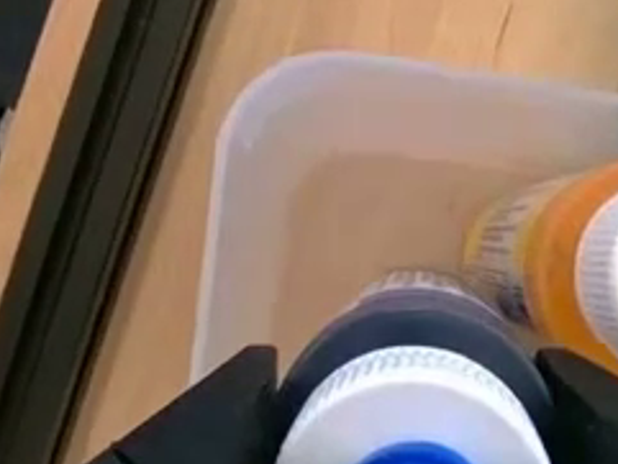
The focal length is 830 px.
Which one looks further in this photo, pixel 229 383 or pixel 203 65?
pixel 203 65

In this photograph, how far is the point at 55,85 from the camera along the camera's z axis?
189mm

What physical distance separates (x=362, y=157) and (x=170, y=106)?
4.6cm

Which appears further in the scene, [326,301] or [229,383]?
[326,301]

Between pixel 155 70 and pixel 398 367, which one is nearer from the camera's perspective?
pixel 398 367

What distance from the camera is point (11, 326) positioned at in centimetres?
18.3

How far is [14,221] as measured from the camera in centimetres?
18.6

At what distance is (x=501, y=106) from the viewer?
0.143 m

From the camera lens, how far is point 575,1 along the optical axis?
0.197 m

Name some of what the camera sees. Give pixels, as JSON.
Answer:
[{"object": "bottle bin", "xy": [270, 155]}]

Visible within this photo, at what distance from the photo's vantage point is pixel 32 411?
184 mm

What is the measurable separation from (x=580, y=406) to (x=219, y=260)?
0.065 metres

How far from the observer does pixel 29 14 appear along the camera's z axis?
0.547 metres

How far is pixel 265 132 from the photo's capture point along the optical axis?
5.59 inches

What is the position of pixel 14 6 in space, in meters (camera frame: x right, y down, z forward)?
(-0.193, -0.148, 0.549)

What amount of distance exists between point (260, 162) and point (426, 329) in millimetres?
61

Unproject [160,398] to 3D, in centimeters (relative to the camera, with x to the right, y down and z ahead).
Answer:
(-3.5, 4.0, 19.8)
